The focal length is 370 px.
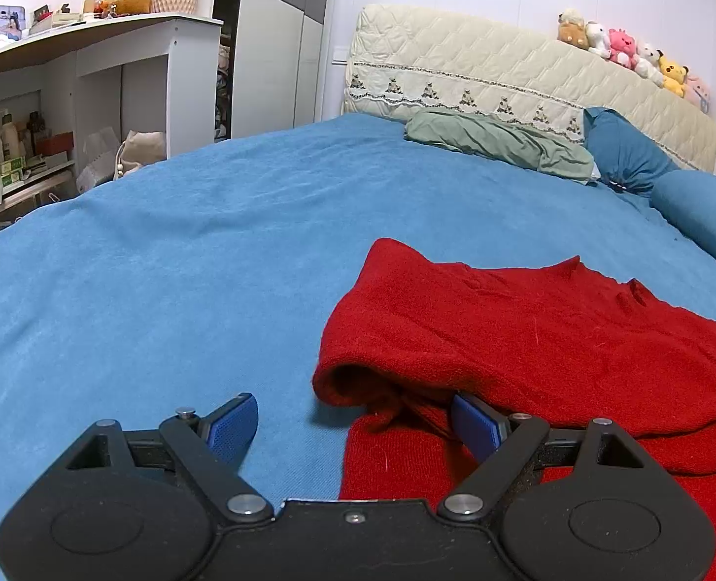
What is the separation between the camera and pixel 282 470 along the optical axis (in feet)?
0.404

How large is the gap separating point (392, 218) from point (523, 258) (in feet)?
0.468

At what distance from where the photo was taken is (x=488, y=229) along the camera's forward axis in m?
0.398

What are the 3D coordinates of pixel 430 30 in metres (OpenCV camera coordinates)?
(0.307, -1.109, 1.234)

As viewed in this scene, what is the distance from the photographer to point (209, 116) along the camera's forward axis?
2.636 ft

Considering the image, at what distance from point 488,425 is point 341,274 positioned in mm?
170

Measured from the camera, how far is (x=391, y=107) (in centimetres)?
140.5

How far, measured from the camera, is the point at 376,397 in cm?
15.0

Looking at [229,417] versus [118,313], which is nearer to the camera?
[229,417]

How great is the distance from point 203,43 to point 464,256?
0.782 m

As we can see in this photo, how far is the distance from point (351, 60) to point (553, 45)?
88.2 centimetres

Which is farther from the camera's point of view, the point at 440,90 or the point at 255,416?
the point at 440,90

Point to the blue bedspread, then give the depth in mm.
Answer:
(187, 249), 259 mm

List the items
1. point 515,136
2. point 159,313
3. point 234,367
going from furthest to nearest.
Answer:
point 515,136 > point 159,313 > point 234,367

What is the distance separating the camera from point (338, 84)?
1.535 m

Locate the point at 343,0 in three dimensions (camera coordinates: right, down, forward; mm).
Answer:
(-67, -1414, 1349)

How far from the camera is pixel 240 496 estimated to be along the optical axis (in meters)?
0.060

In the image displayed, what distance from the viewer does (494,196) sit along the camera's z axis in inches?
21.83
